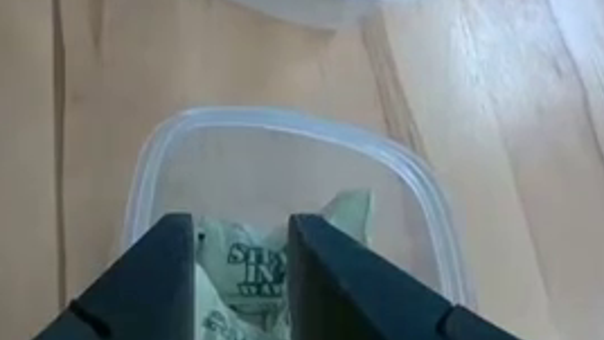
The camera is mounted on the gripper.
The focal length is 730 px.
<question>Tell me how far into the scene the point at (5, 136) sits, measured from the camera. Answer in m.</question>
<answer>0.198 m.</answer>
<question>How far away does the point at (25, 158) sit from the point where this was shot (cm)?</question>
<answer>19.9 cm.</answer>
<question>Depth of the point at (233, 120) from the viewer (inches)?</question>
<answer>6.8 in.</answer>
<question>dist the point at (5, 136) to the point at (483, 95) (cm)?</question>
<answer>18.8 cm.</answer>
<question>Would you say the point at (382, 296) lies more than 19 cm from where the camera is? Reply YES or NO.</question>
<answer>NO.</answer>
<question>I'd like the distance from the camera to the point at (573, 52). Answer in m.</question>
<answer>0.343 m.</answer>
